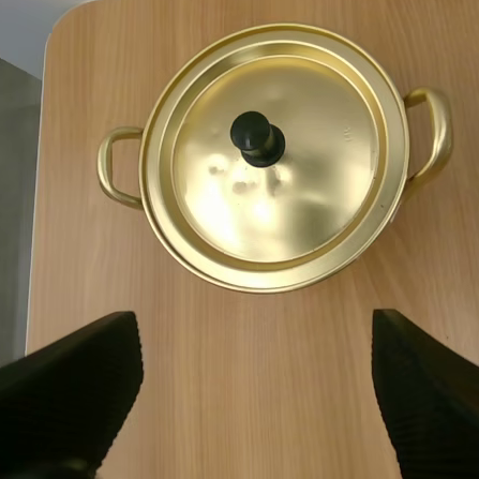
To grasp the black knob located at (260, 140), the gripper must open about 2.4 cm.
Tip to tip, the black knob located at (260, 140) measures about 3.4 cm.
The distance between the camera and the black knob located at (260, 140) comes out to 22.5 cm.
